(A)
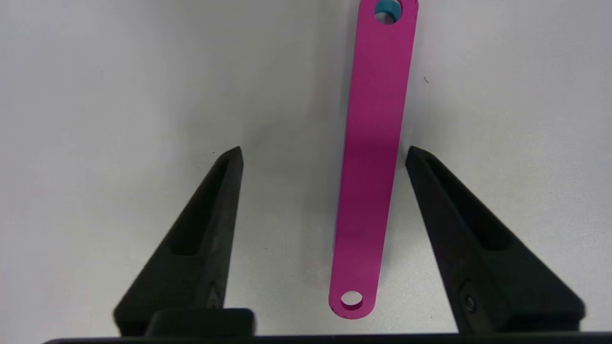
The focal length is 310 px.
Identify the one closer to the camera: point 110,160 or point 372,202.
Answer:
Point 372,202
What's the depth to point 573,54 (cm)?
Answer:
Roughly 11.7 centimetres
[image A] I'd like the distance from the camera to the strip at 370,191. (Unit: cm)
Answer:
Roughly 11.7 centimetres
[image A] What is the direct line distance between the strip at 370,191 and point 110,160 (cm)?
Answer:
Roughly 11.6 centimetres
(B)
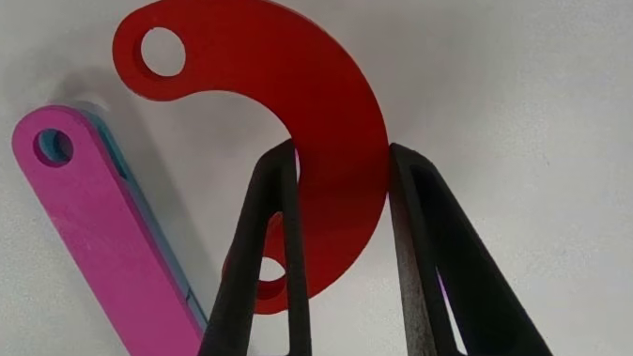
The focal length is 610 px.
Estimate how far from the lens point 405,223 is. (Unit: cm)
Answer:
Roughly 10.6 centimetres
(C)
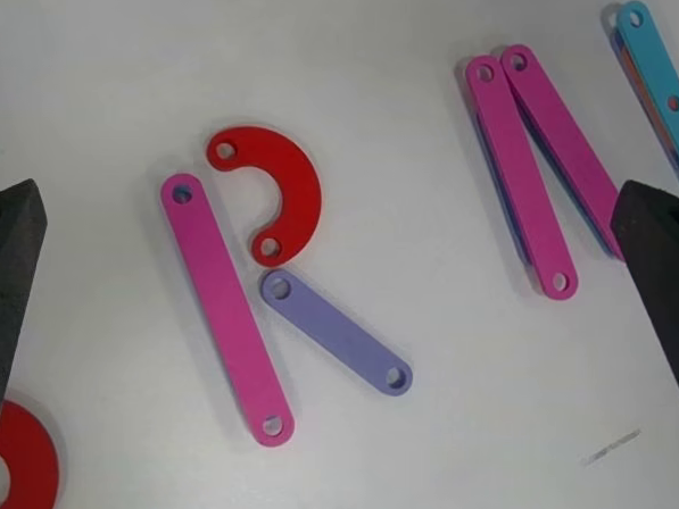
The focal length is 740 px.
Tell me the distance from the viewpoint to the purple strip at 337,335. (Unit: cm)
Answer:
Roughly 35.3 centimetres
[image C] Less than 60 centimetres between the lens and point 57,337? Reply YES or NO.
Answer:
YES
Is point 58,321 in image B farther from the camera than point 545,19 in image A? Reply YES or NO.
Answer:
YES
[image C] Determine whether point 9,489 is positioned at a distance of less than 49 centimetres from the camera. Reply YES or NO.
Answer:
YES
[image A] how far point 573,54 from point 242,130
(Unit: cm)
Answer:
Roughly 13.3 centimetres
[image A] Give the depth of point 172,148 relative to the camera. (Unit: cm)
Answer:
Roughly 13.6 centimetres
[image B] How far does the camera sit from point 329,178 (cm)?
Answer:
Roughly 12.6 centimetres
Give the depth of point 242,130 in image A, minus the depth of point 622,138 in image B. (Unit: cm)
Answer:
-2.6 centimetres
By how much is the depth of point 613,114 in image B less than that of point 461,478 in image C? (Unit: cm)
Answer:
21.6 centimetres
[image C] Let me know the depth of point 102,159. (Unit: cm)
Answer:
Roughly 33.2 centimetres
